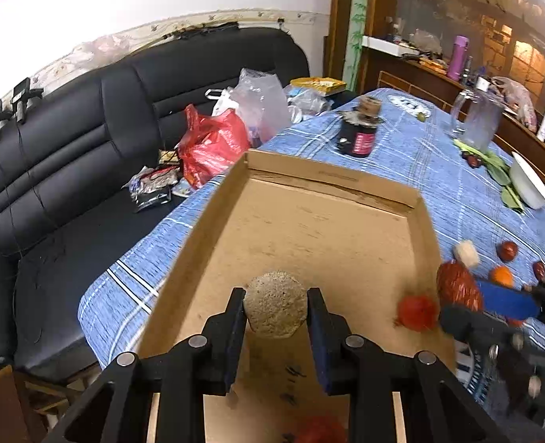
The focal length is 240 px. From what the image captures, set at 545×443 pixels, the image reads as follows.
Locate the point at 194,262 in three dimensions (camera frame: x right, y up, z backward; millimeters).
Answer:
(-61, -31, -180)

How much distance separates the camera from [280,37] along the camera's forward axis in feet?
3.249

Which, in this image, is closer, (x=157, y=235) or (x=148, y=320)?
(x=148, y=320)

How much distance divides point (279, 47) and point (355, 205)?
114.3 centimetres

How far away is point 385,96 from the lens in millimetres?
529

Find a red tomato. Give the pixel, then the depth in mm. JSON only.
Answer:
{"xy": [416, 312], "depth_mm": 153}

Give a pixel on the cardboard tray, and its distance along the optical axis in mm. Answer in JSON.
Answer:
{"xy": [327, 226], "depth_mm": 236}

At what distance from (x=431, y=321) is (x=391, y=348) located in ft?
0.126

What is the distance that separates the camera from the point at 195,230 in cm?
17.9

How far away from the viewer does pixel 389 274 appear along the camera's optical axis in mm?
202

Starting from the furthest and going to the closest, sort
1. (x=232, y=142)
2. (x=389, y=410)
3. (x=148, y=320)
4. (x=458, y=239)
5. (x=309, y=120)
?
1. (x=232, y=142)
2. (x=309, y=120)
3. (x=458, y=239)
4. (x=148, y=320)
5. (x=389, y=410)

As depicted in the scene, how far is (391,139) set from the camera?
0.379 meters

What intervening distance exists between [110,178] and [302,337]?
91.4cm

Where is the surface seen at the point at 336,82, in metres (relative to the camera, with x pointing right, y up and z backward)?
(0.328, 0.732, -1.100)

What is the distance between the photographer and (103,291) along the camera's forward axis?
182mm

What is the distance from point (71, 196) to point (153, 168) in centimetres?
35.2

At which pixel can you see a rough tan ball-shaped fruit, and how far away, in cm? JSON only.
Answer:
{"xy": [275, 309], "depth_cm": 10.1}

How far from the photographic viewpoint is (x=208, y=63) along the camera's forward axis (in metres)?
0.854

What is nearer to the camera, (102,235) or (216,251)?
(216,251)

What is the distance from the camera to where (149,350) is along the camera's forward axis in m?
0.124
